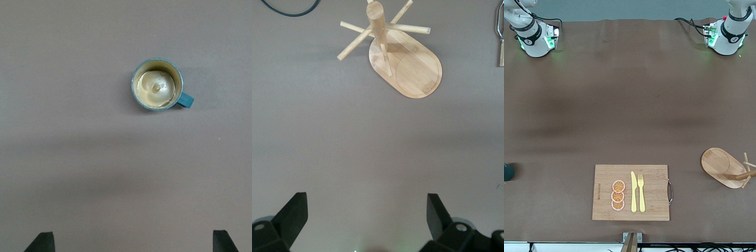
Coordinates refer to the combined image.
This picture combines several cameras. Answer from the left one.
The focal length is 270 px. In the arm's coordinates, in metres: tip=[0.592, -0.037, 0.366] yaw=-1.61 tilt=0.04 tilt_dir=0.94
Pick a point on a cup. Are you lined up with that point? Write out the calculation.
Cup: pixel (158, 85)
Going straight down, the gripper lands at: (150, 150)
Error right in the picture ≈ 0.016 m
Error up in the picture ≈ 0.127 m
Picture right, in the arm's axes = (cos(yaw), sin(yaw)) = (cos(-1.61), sin(-1.61)) = (-0.039, -0.999)
Picture up, in the arm's axes = (-sin(yaw), cos(yaw)) = (0.999, -0.039)
Move = error right · picture right + error up · picture up = 0.016 · (-0.039, -0.999) + 0.127 · (0.999, -0.039) = (0.126, -0.021) m
Goal = tip + move = (0.592, -0.037) + (0.126, -0.021) = (0.718, -0.058) m
Length of the move = √(0.126² + (-0.021)²) = 0.128 m
Lined up (within 0.02 m)? 0.128 ≥ 0.02, so no
